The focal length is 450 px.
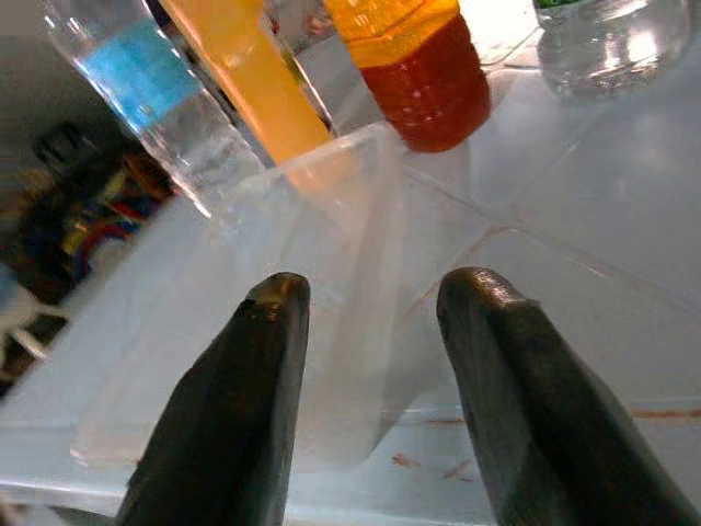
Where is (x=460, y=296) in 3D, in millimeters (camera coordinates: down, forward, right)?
(7, 89, 22)

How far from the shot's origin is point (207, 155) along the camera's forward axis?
12.80 inches

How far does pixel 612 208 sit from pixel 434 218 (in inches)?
2.92

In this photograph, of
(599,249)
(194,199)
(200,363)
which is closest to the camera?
(200,363)

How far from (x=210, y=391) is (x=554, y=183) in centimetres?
16.3

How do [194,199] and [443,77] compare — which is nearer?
[443,77]

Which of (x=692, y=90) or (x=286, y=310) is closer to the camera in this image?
(x=286, y=310)

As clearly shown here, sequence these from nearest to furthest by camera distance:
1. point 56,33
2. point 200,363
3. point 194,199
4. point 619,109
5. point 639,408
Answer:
point 200,363, point 639,408, point 619,109, point 56,33, point 194,199

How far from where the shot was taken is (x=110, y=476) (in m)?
0.197

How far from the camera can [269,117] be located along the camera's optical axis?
11.17 inches

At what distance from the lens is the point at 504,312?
0.240 feet

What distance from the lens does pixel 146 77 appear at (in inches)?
11.61

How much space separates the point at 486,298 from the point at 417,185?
160mm

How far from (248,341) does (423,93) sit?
203 mm

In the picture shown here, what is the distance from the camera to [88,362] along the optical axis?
11.89 inches

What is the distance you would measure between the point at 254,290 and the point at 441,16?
0.193 m

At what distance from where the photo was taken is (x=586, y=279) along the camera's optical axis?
13.7 cm

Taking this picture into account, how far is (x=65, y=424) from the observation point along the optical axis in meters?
0.256

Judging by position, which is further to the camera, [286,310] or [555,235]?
[555,235]

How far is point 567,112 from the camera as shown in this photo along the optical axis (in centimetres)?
20.7

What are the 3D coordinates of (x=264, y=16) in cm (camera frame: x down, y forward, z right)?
(-14.5, 26.2, -5.1)

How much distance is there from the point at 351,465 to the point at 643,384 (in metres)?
0.084

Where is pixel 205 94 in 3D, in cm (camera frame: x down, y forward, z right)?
(-12.4, 33.0, -10.8)
